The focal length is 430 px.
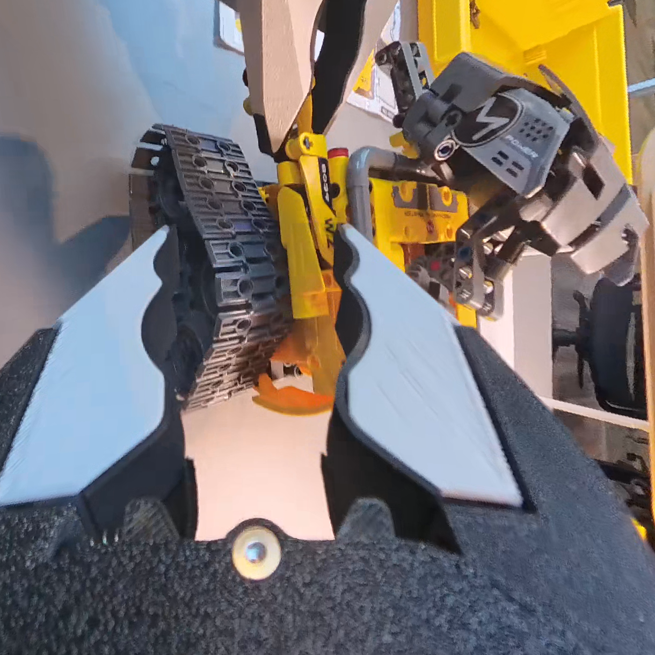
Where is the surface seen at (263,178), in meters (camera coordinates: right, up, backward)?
(-0.042, 0.095, -0.258)

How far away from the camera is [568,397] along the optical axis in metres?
2.77

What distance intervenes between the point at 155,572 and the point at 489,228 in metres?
0.14

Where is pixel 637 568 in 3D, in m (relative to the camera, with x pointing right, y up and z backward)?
(0.037, -0.029, -0.065)

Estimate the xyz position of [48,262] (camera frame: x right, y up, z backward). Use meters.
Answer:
(-0.123, 0.029, -0.170)

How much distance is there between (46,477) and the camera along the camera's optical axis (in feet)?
0.20

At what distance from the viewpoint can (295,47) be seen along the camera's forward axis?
0.12 meters

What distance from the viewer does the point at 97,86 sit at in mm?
178

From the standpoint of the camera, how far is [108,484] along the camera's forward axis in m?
0.06

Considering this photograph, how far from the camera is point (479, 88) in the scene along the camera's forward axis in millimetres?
140

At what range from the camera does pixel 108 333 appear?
3.33 inches

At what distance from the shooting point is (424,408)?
3.16 inches

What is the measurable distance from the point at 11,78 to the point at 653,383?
1.426ft

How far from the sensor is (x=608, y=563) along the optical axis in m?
0.07
